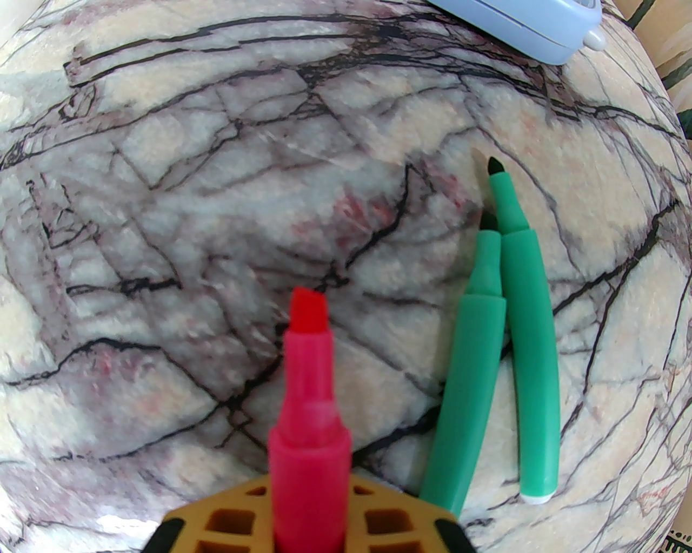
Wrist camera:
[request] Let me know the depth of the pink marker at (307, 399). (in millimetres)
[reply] 58
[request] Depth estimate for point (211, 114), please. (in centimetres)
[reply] 10.0
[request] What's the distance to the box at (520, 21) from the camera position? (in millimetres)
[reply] 91
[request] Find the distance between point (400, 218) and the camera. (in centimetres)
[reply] 10.3
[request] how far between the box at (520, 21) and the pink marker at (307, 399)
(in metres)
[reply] 0.147
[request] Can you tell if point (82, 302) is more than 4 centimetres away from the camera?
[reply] Yes
